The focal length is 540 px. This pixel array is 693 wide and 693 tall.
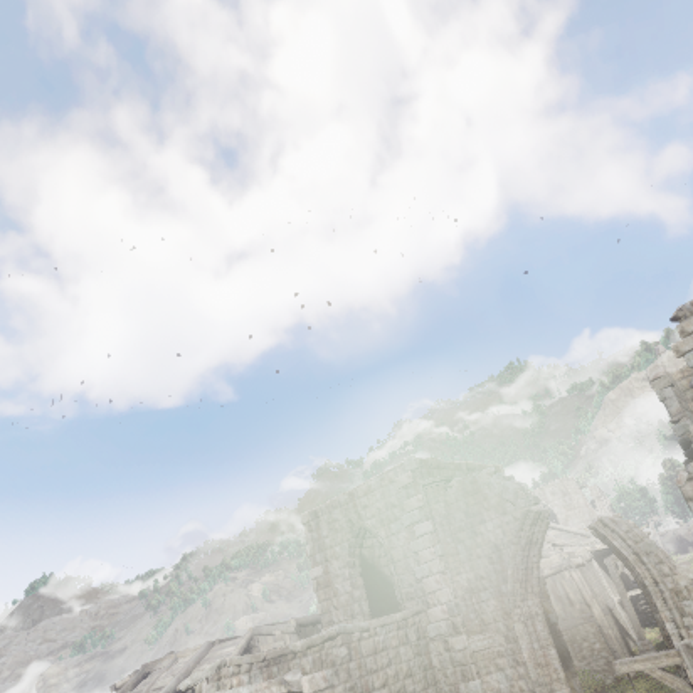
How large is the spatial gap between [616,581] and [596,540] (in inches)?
336

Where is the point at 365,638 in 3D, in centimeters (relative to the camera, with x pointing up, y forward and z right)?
(-807, 1449, 59)

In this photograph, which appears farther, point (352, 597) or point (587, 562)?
point (587, 562)

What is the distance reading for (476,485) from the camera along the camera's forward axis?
16503 millimetres

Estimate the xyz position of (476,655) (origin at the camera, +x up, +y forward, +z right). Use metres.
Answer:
(-9.01, 15.04, 3.84)

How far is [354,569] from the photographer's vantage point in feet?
61.7

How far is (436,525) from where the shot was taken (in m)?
16.9

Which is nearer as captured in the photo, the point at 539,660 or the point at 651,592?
the point at 651,592

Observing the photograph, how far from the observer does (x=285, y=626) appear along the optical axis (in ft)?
79.3

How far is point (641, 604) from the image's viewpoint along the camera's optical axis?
32.5 m

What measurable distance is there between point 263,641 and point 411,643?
11.7m

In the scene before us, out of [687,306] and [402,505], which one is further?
[402,505]

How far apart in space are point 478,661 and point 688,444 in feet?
29.5

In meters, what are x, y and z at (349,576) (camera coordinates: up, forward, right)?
(-8.18, 18.75, 0.17)

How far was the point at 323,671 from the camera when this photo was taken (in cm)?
1300

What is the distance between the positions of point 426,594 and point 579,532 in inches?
1036

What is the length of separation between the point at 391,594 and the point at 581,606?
988 centimetres

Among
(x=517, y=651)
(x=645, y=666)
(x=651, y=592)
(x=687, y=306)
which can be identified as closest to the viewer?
(x=645, y=666)

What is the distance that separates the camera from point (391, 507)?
18153 mm

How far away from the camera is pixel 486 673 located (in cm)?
1476

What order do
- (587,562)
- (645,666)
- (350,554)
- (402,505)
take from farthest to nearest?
(587,562) > (350,554) > (402,505) > (645,666)

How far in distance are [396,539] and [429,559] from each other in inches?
59.9

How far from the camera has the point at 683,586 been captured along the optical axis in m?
12.1
